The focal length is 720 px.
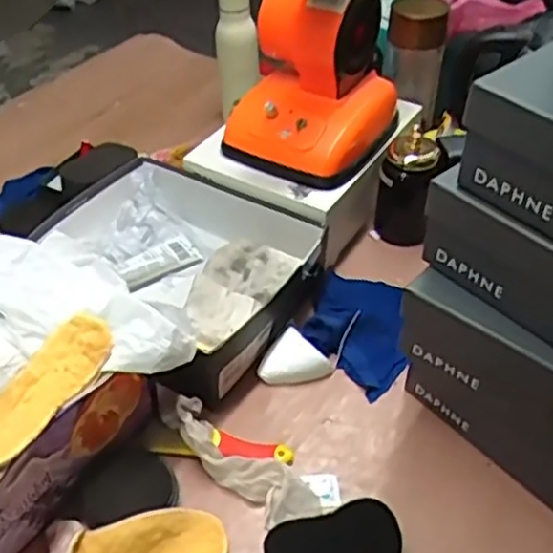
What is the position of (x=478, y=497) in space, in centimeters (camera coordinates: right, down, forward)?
(20.5, 22.4, 73.7)

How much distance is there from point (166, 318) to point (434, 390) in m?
0.293

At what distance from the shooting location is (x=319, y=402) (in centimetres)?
80.9

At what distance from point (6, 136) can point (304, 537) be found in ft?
2.920

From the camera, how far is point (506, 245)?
24.14 inches

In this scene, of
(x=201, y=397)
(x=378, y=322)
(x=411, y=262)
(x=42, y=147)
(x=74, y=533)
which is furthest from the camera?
(x=42, y=147)

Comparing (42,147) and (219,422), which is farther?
(42,147)

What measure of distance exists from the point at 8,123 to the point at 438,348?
0.878 metres

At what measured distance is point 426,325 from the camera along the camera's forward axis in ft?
2.260

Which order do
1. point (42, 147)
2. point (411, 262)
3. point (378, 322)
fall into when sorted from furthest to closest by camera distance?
point (42, 147) > point (411, 262) > point (378, 322)

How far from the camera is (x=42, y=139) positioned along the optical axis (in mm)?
1253

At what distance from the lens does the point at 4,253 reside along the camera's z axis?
70.1 centimetres

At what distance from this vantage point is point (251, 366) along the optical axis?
816mm

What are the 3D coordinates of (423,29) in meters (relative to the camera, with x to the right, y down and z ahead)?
(0.223, -0.376, 1.103)

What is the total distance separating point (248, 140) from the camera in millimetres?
931

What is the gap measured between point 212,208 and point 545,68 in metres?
0.479

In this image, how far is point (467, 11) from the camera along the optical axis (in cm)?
110.2

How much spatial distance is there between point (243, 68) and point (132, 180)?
30.6 cm

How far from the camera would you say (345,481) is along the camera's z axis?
74.5cm

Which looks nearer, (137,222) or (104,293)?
(104,293)

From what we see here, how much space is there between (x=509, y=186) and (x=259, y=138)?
1.343ft

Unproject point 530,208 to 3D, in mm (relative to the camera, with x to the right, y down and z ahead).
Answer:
(202, -54, 582)

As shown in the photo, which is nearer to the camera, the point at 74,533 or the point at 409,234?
the point at 74,533
